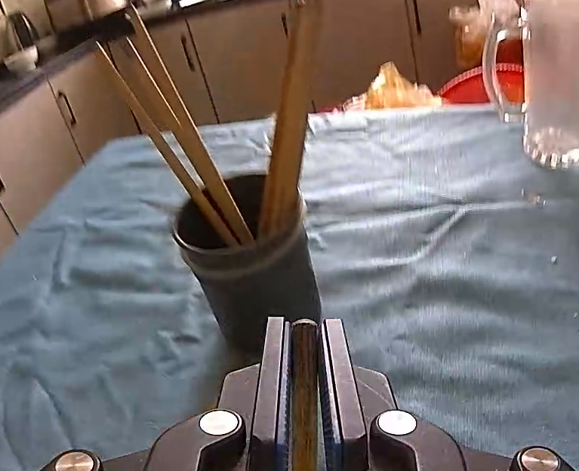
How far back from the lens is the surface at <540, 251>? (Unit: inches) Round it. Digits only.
13
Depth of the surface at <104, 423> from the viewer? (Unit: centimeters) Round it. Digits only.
29
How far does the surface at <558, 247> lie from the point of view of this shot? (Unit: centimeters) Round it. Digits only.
33
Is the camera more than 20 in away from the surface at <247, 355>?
No
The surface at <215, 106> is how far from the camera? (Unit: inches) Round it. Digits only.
66
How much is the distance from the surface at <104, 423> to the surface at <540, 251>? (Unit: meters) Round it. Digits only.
0.35
